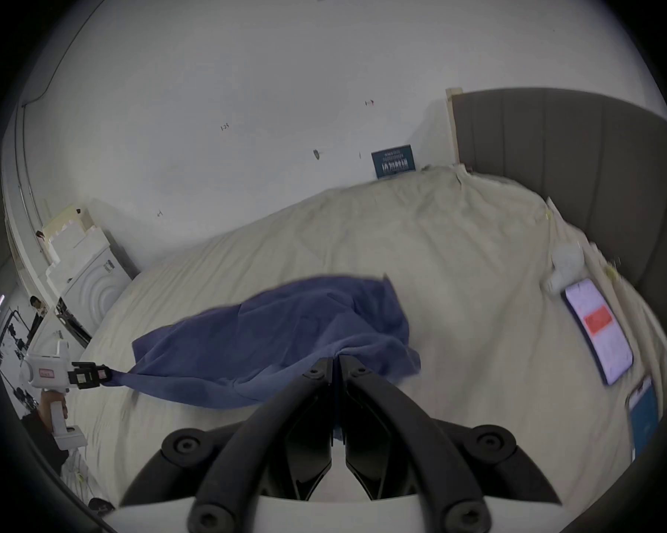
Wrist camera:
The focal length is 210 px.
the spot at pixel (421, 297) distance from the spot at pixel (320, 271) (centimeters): 20.3
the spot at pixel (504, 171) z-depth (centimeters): 42.0
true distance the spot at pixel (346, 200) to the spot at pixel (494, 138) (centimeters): 52.4
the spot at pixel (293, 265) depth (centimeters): 46.7
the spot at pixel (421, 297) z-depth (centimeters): 28.6
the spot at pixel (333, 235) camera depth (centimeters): 51.9
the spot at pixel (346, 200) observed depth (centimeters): 70.3
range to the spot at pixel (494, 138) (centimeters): 41.0
